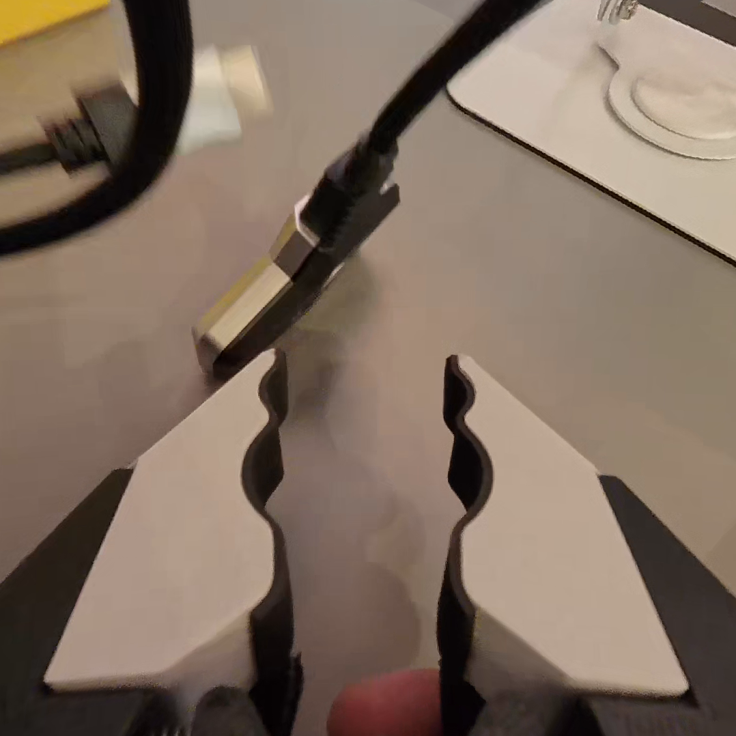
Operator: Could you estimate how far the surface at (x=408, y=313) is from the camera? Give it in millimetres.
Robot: ~226 mm.
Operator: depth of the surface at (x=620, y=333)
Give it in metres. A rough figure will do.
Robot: ~0.23 m.
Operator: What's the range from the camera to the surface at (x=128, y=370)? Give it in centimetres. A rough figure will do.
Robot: ~20 cm.
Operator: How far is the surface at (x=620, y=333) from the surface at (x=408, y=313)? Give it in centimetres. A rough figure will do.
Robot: ~9 cm.
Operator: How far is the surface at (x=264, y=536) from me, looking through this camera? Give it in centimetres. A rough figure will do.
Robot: ~8 cm.
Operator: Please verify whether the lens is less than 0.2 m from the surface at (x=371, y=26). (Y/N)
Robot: N.
